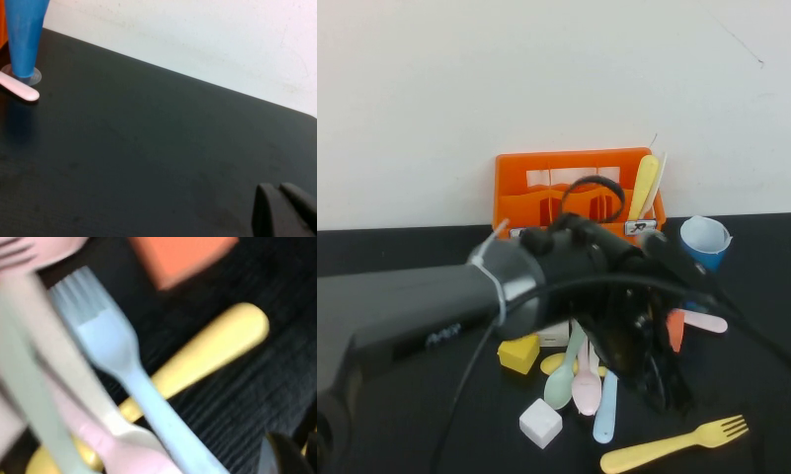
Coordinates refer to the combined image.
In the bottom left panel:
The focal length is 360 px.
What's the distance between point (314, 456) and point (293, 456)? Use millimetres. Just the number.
18
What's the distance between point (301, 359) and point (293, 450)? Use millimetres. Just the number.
136
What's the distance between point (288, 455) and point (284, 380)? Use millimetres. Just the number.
134
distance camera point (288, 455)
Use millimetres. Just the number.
93
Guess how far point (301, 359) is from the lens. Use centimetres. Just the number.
22.0
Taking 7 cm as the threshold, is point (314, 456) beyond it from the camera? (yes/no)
Yes
